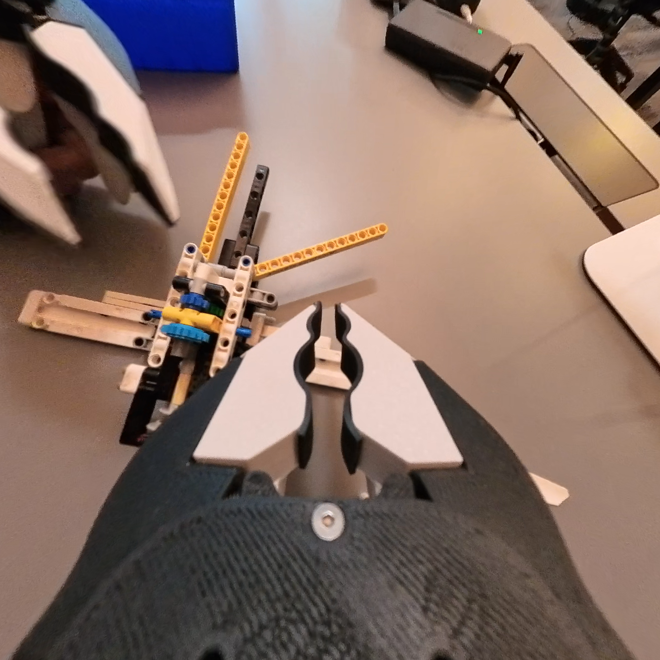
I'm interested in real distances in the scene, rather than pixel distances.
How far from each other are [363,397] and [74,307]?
21.1 centimetres

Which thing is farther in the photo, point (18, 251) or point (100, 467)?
point (18, 251)

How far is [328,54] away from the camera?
309 millimetres

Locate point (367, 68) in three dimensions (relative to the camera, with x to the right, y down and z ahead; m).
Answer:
(0.043, -0.293, 0.310)

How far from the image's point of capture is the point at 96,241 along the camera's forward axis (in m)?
0.20

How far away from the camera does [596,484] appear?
192mm

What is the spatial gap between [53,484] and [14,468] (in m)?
0.02

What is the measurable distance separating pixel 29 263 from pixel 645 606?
457mm

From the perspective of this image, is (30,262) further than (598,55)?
No

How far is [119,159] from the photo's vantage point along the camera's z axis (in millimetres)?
130

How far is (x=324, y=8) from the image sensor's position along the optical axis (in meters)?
0.34

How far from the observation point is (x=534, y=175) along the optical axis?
290 millimetres

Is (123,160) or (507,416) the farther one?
(507,416)

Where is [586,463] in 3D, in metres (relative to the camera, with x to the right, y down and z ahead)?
(0.182, 0.095, 0.196)

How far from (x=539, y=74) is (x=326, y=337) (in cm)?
45.6

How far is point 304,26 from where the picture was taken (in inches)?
12.59

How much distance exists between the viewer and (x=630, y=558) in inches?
7.06

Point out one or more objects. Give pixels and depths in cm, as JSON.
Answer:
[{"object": "black power brick", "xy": [446, 39], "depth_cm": 30.1}, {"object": "thin pale strip", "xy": [553, 491], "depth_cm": 18.5}, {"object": "brick-built gear assembly", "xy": [200, 303], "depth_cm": 13.7}, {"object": "white board", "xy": [628, 285], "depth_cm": 25.1}, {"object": "grey table", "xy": [428, 214], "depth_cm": 25.4}, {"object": "blue bin", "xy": [171, 35], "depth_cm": 24.2}]
